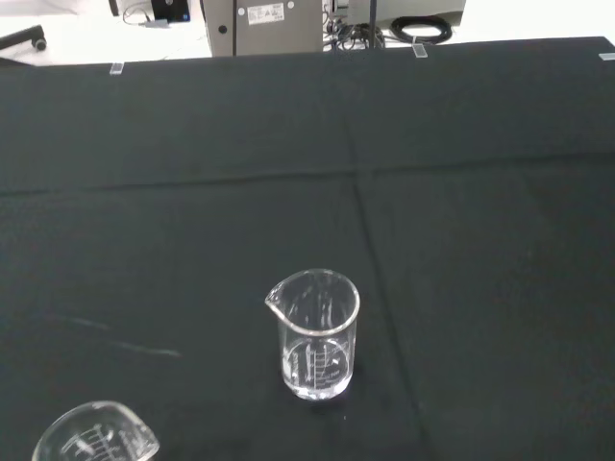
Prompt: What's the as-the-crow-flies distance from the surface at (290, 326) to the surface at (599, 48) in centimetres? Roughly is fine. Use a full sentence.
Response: From the surface at (290, 326) to the surface at (599, 48) it is 84 cm.

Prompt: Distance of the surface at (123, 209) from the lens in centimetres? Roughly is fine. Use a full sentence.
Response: Looking through the camera, the surface at (123, 209) is about 70 cm away.

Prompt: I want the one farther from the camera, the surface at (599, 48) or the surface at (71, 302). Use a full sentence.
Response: Comparing the surface at (599, 48) with the surface at (71, 302), the object at greater depth is the surface at (599, 48).

